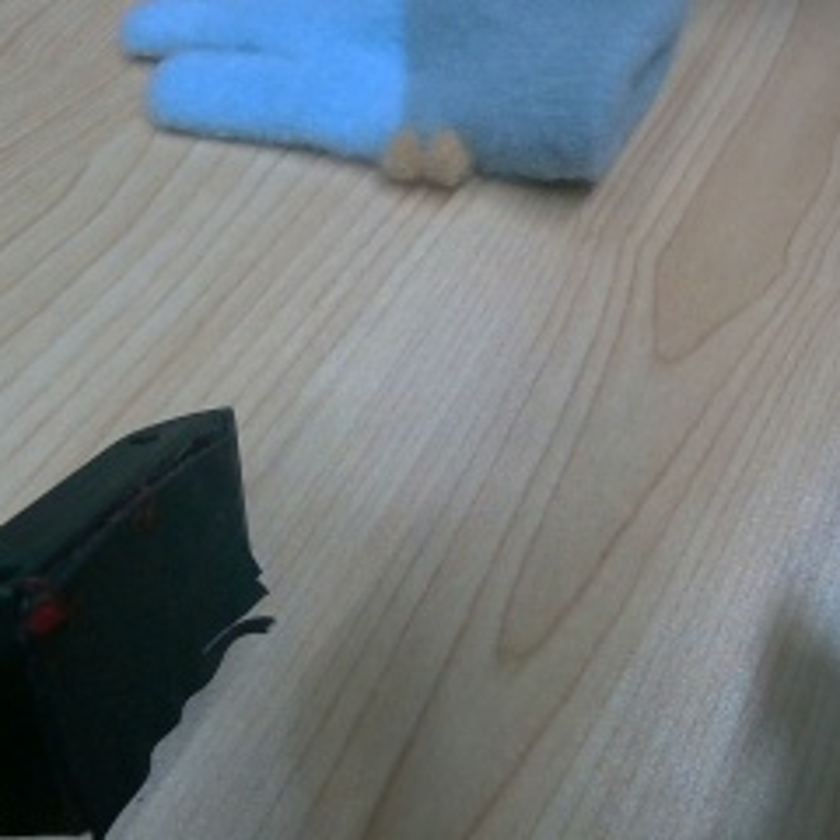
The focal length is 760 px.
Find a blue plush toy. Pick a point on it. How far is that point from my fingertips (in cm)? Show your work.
Where the fingertips would meet: pixel (593, 471), depth ≈ 11.4 cm
Blue plush toy: pixel (449, 89), depth ≈ 15.3 cm
Ahead = object depth − fingertip depth = 15.3 − 11.4 = 3.9 cm
Right of the fingertips ≈ -2.6 cm
Down from the fingertips ≈ -7.5 cm
Total distance = √(ahead² + right² + down²) = √(3.9² + (-2.6)² + (-7.5)²) = 8.8 cm
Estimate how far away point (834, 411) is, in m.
0.130
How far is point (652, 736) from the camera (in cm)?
10.3
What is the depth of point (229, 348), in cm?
13.8
